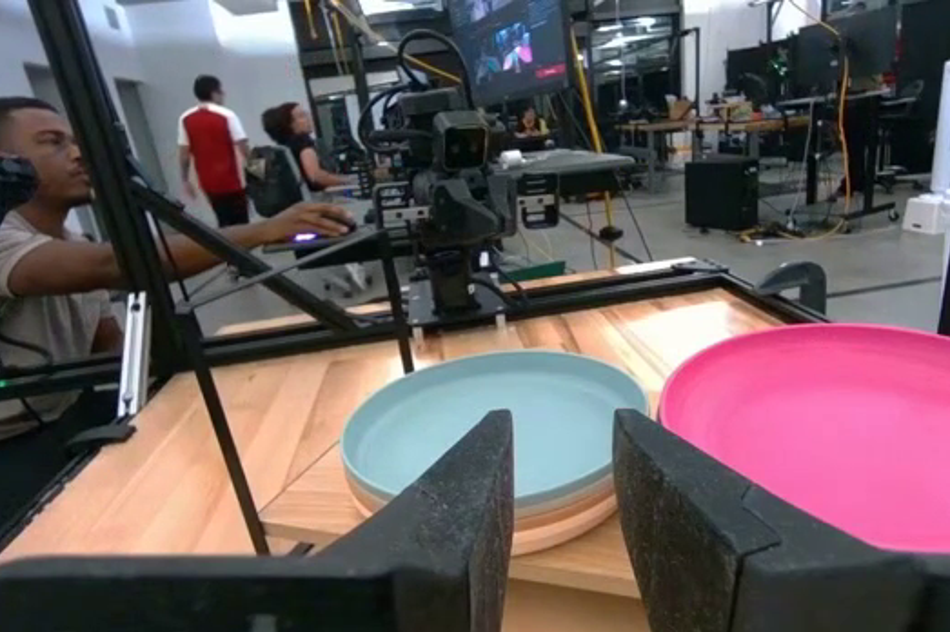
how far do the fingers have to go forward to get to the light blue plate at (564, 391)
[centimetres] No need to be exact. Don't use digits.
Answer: Twenty-six centimetres.
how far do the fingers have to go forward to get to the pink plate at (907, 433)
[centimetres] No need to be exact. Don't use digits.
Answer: Sixteen centimetres.
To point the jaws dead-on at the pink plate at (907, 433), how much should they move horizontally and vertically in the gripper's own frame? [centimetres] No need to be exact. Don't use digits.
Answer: Nineteen centimetres right; ten centimetres down.
